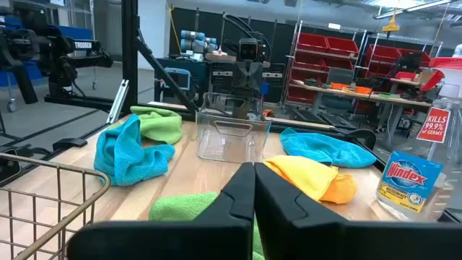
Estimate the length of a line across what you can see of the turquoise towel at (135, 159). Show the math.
Actual size ~ 12.4 cm
Edge pixels: (103, 132), (155, 176)
Apparent size = sqrt((155 - 103)**2 + (176 - 132)**2) = 68 px
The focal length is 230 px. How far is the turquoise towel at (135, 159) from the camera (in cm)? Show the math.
Distance from the camera = focal length * actual size / apparent size = 230 * 12.4 / 68 = 41.9 cm
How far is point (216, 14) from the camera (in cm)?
422.3
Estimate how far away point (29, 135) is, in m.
2.221
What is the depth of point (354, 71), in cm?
360.8
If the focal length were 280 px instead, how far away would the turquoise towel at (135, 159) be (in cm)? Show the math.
Distance from the camera = focal length * actual size / apparent size = 280 * 12.4 / 68 = 51.1 cm
